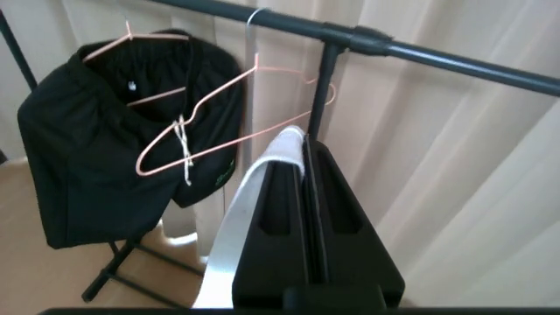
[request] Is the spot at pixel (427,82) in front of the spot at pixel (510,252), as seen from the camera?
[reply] yes
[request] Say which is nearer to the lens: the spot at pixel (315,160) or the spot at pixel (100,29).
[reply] spot at pixel (315,160)
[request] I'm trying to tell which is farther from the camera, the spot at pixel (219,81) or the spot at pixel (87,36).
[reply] spot at pixel (87,36)
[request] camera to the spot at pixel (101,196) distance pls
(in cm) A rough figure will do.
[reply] 68
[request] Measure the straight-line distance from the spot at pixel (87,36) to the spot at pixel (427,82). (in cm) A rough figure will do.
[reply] 95
